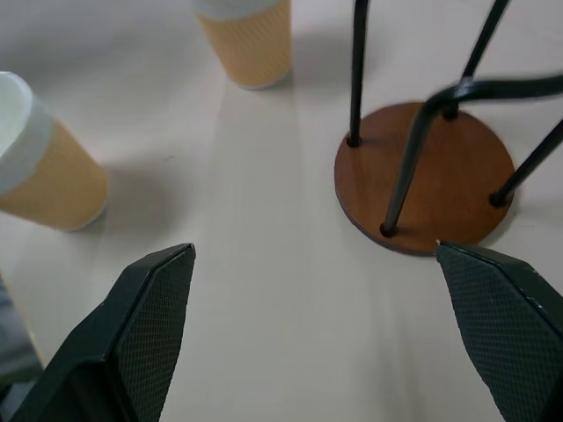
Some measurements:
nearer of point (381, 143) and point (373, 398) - point (373, 398)
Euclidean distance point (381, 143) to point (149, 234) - 16.2 centimetres
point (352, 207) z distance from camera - 20.9 centimetres
